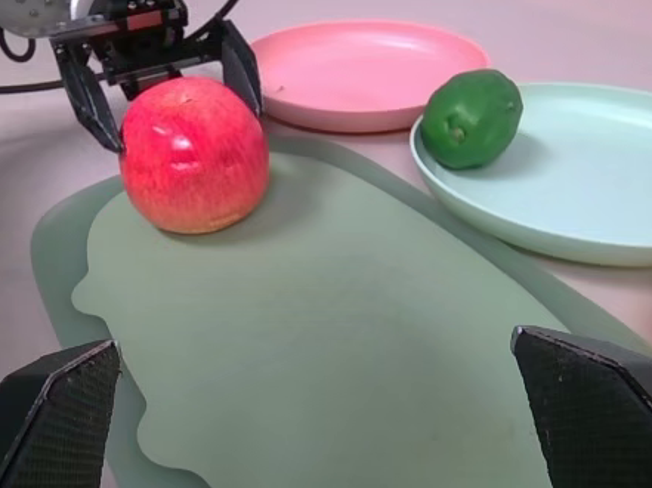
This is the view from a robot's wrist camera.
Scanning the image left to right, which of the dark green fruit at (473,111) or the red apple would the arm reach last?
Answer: The dark green fruit
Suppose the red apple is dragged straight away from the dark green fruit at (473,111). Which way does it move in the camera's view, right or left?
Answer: Left
